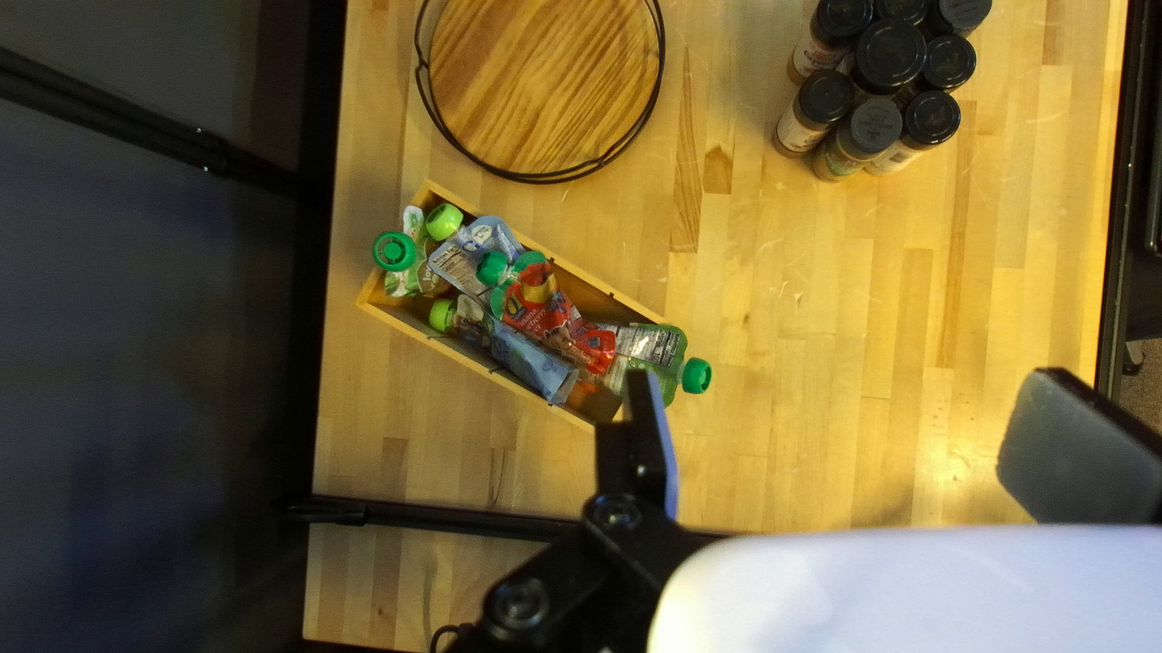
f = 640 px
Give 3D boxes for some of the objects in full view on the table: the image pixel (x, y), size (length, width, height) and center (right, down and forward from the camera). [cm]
- spice jar: [875, 124], [4.4, 3.9, 11.5], [24.2, -16.2, 57.4] cm
- spice jar: [825, 97], [4.7, 4.0, 11.1], [20.4, -18.7, 58.0] cm

